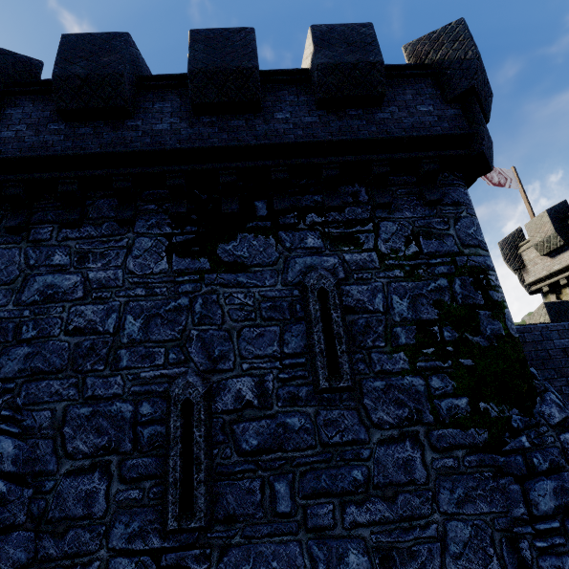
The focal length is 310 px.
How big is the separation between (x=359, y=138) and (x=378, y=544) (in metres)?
6.76

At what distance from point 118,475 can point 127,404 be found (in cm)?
98

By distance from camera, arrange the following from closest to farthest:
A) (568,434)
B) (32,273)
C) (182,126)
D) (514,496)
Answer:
(514,496), (568,434), (32,273), (182,126)

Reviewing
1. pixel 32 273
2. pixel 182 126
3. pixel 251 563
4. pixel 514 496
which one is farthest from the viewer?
pixel 182 126

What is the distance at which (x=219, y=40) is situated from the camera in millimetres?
6280

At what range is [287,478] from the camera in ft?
14.6

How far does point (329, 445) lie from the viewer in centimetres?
463

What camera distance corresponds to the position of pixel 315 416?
4.76 meters

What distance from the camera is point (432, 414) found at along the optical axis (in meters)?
4.85

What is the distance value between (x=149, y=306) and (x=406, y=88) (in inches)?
272

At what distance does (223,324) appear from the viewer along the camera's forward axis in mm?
5228

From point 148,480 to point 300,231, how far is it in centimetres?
478

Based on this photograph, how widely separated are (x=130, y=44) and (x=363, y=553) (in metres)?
9.84

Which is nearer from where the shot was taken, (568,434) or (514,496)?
(514,496)

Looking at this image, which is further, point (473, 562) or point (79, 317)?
point (79, 317)

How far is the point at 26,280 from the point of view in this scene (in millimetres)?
5367

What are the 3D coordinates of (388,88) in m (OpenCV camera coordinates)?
(2.22, -4.17, 6.71)

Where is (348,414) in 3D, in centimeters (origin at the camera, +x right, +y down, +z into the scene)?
(101, 206, 479)

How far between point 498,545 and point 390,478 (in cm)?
165

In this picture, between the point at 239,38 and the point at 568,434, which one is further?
the point at 239,38

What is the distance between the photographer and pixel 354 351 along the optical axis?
5156 millimetres

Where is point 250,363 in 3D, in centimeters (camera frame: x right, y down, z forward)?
(-57, 132, 501)

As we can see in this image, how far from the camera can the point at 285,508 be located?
431cm
